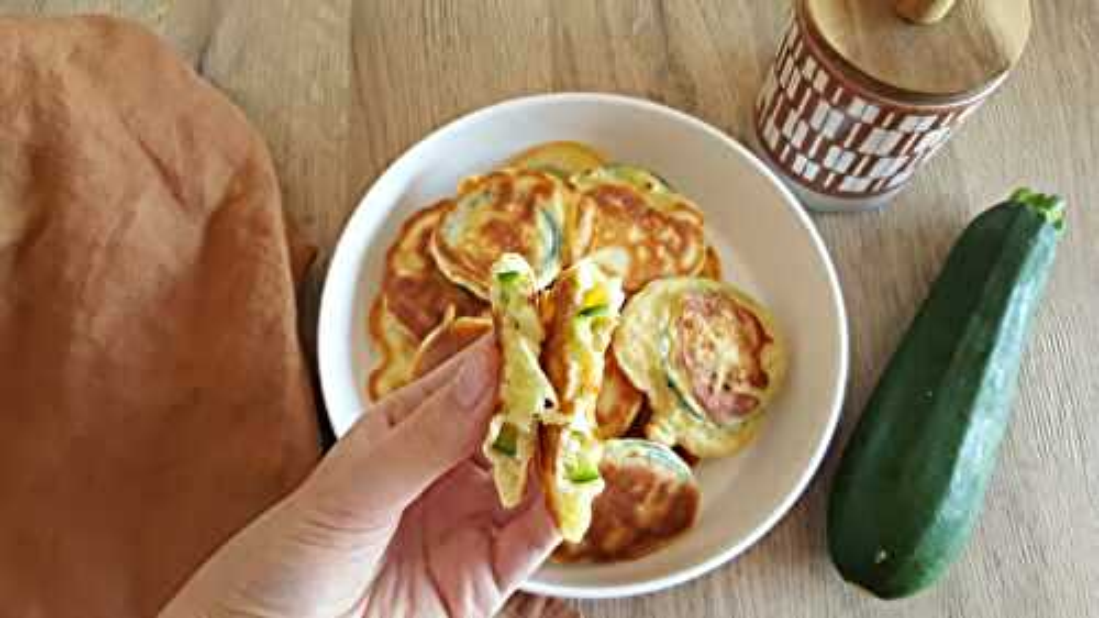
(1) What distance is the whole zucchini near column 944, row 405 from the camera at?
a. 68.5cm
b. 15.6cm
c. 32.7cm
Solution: a.
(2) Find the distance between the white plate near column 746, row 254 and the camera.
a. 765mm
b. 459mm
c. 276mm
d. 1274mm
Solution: a.
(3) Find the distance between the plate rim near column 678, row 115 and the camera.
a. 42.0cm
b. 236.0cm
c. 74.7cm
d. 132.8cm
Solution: c.
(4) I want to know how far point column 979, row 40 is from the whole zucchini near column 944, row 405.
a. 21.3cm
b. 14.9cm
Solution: b.
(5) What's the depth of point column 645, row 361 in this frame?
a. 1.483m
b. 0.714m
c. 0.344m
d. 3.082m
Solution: b.
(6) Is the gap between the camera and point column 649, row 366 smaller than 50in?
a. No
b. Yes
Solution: b.
